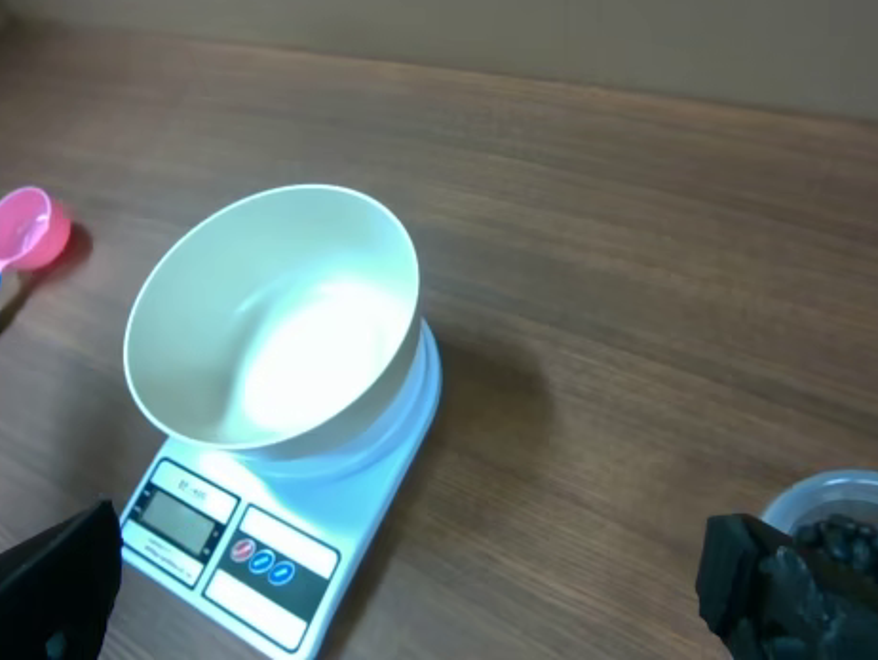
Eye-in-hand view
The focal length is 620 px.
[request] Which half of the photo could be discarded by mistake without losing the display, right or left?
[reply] Right.
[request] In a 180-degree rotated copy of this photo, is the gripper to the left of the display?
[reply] Yes.
